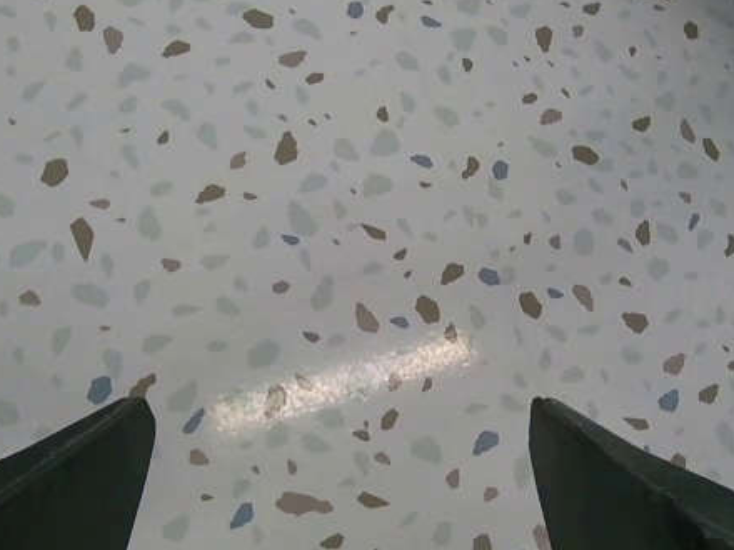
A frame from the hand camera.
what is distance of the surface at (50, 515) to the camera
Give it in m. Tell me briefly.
From the lens, the surface at (50, 515) is about 0.099 meters away.
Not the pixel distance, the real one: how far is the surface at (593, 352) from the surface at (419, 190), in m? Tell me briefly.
A string stretched from the surface at (593, 352) to the surface at (419, 190) would measure 0.157 meters.
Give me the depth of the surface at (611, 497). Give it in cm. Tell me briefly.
The camera sees the surface at (611, 497) at a depth of 9.8 centimeters.
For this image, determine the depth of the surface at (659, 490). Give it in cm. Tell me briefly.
In this image, the depth of the surface at (659, 490) is roughly 8.9 centimeters.
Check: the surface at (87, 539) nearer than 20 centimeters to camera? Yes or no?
Yes
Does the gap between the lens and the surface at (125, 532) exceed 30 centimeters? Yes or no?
No
